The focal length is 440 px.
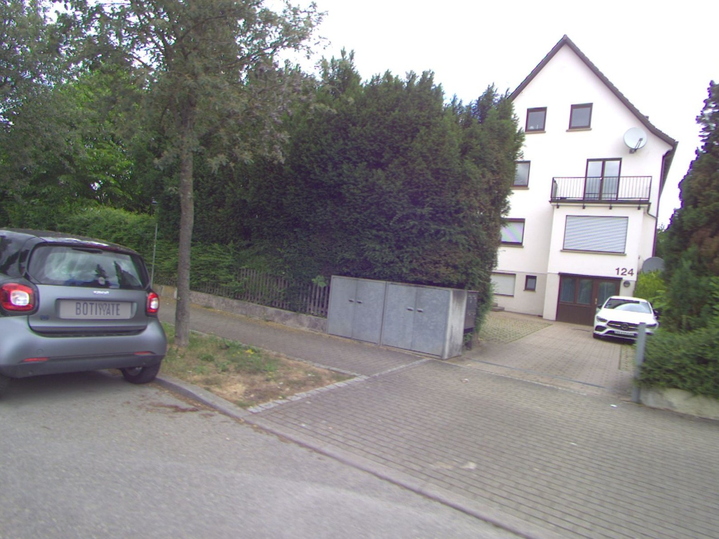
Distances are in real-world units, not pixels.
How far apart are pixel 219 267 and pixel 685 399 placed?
33.1ft

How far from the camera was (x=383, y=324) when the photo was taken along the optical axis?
8683 millimetres

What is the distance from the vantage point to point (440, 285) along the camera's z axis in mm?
8975

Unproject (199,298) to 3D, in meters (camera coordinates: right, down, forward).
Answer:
(-4.21, 0.76, 11.99)

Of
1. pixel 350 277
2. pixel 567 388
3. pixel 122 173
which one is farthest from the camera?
pixel 122 173

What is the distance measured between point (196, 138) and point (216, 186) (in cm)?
461

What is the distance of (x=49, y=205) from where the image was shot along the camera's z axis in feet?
55.0

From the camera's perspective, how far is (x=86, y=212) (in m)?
16.0

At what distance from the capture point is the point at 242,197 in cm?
1050

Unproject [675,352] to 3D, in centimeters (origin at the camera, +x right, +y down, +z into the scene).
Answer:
(452, 115, 607)

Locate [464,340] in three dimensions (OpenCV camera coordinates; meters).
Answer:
(2.15, 1.39, 8.87)

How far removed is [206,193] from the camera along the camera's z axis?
11.4 metres

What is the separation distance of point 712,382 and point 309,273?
737 centimetres

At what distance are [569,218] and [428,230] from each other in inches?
527

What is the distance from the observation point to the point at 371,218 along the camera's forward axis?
361 inches

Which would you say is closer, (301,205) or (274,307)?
(301,205)

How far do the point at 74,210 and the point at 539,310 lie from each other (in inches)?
770

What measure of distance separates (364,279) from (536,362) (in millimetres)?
3925

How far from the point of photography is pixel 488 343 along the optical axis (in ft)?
35.2

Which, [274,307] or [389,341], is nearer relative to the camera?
[389,341]

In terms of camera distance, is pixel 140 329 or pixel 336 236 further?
pixel 336 236

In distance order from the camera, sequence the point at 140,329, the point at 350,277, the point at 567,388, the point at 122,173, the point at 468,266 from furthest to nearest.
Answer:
the point at 122,173, the point at 350,277, the point at 468,266, the point at 567,388, the point at 140,329

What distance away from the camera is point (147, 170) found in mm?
12399
